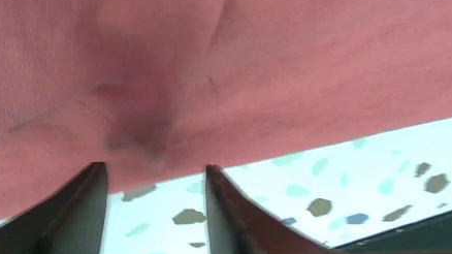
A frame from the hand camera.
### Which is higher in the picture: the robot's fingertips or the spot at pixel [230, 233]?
the robot's fingertips

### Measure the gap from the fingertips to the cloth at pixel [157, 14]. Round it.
6 cm

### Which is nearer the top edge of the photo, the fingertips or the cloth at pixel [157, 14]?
the cloth at pixel [157, 14]

